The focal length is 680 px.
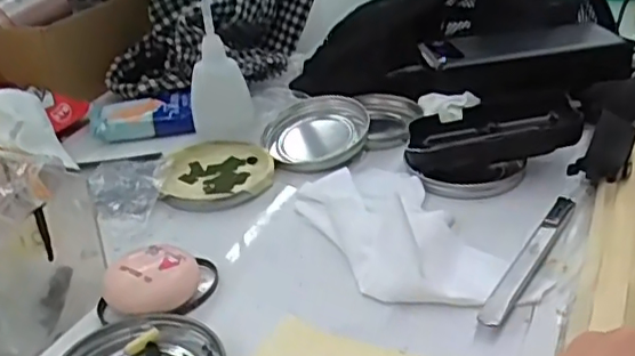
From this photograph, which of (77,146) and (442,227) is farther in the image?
(77,146)

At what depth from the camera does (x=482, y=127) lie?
46.8cm

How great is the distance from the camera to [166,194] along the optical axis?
0.44 meters

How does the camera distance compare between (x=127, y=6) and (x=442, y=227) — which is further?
(x=127, y=6)

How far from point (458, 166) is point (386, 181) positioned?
4.9 centimetres

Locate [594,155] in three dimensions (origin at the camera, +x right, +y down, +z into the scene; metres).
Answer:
(0.171, -0.014, 0.420)

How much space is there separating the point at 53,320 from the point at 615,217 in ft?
1.01

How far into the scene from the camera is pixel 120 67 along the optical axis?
1.999ft

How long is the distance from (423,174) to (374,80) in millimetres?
146

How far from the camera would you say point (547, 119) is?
18.08 inches

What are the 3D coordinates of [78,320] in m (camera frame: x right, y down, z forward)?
(-0.124, 0.074, 0.353)

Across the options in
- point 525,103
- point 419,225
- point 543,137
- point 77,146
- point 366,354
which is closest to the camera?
point 366,354

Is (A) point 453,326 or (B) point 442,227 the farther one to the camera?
(B) point 442,227

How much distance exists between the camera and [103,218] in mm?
420

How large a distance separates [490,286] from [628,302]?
65 millimetres

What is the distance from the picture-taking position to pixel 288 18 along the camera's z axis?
0.65m

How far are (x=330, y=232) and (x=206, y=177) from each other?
0.393 ft

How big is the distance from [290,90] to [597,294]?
299mm

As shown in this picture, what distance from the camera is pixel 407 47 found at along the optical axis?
55.9 centimetres

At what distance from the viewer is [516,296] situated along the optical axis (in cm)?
34.0

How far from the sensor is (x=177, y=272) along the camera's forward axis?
350 millimetres

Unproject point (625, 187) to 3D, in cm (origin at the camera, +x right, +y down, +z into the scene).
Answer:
(18.2, 0.6, 40.4)

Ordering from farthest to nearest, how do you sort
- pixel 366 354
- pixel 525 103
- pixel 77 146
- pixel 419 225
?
pixel 77 146 > pixel 525 103 > pixel 419 225 > pixel 366 354
